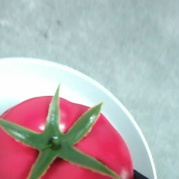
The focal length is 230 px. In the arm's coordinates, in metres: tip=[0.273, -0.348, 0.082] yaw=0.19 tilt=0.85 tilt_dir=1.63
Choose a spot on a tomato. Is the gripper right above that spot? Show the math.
Tomato: at (57, 171)
Spot straight below the gripper: (59, 175)
Offset right in the picture ≈ -0.005 m
Offset up in the picture ≈ -0.006 m
Picture right, in the arm's axes = (cos(yaw), sin(yaw)) = (cos(0.19), sin(0.19)) = (0.982, 0.189)
Picture up, in the arm's axes = (-sin(yaw), cos(yaw)) = (-0.189, 0.982)
Move = offset right * picture right + offset up * picture up = -0.005 * (0.982, 0.189) + (-0.006) * (-0.189, 0.982) = (-0.004, -0.007) m
Goal = tip + move = (0.273, -0.348) + (-0.004, -0.007) = (0.269, -0.355) m
Distance to move = sqrt((-0.004)^2 + (-0.007)^2) = 0.008 m
Lined up (within 0.02 m)? 0.008 < 0.02, so yes
